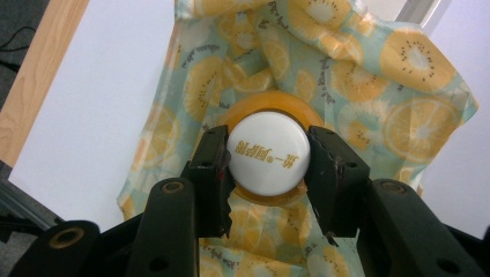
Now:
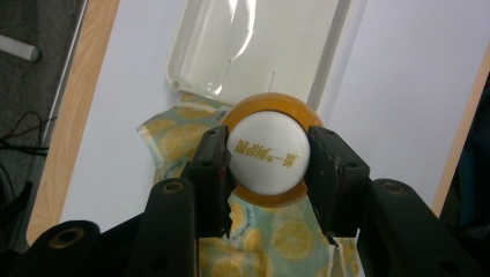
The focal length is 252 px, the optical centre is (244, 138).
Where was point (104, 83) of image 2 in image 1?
out of view
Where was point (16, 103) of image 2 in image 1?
[14, 14]
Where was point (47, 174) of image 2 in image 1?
[28, 67]
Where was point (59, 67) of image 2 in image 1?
out of view
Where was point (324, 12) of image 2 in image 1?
out of view
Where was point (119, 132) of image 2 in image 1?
[130, 23]
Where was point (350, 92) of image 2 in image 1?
[459, 20]
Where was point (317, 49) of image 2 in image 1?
out of view
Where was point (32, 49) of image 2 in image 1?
out of view
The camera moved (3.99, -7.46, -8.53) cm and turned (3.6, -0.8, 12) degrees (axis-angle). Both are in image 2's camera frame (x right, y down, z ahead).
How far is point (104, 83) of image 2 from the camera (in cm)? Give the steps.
In image 1: out of view, so can't triangulate
Depth ≈ 38.5 cm
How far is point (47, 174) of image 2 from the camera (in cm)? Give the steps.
In image 1: (28, 67)
Lens distortion: small
With the camera's turn undone = (28, 67) rotated by (-3.6, 0.8, -12) degrees = (28, 129)
Parallax in y = 129 − 174 = -45 px
Pixels from centre = 129 − 138 = -9 px
Depth = (focal length × move down − pixels from centre × move ahead) ÷ parallax = (252 × (-7.46) − (-9) × (-8.53)) ÷ (-45) = (-1879.92 − 76.77) ÷ (-45) = -1956.69 ÷ (-45) = 43.5 cm
